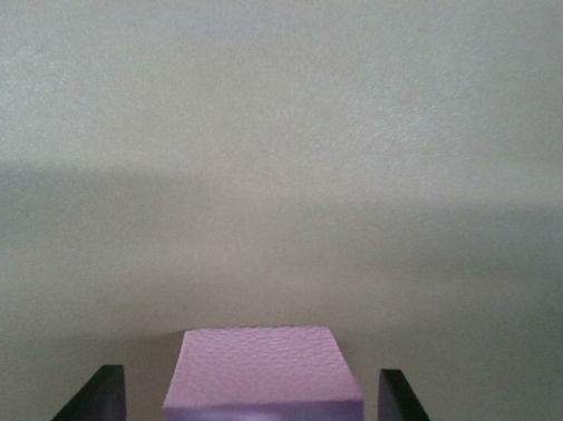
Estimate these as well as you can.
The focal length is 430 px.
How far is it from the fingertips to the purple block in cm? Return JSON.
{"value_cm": 4.9}

